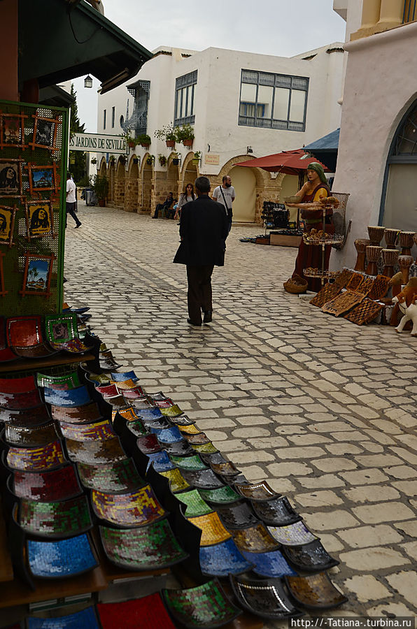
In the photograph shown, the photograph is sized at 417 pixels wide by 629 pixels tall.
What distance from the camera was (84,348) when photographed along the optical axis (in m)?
3.92

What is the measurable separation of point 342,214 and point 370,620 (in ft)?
26.1

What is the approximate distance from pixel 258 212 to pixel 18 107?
82.0 ft

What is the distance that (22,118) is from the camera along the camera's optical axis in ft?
11.7

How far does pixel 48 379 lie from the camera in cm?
360

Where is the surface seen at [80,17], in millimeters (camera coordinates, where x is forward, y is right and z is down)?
(3994, -849, -1968)

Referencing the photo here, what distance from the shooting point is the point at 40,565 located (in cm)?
211

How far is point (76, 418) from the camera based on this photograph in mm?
3230

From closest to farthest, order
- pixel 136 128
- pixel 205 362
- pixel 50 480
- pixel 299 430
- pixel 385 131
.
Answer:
pixel 50 480
pixel 299 430
pixel 205 362
pixel 385 131
pixel 136 128

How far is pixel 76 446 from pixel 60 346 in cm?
106

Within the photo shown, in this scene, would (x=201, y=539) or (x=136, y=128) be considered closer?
(x=201, y=539)

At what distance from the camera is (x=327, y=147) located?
1445 cm

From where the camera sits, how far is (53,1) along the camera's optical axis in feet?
12.7

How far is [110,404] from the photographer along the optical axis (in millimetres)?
3363

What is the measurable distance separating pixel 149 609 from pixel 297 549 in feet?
3.02

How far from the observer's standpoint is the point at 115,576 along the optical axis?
2.18 metres

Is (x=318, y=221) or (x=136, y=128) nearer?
(x=318, y=221)

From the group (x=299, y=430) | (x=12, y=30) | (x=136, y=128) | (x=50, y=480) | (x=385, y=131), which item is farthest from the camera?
(x=136, y=128)

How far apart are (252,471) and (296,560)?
3.60ft

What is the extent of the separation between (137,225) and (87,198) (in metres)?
18.5

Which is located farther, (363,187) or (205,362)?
(363,187)

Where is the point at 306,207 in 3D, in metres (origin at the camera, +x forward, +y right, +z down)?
(9.12, 1.48, -1.62)

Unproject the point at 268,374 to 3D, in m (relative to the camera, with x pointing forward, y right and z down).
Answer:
(5.99, 0.59, 0.59)
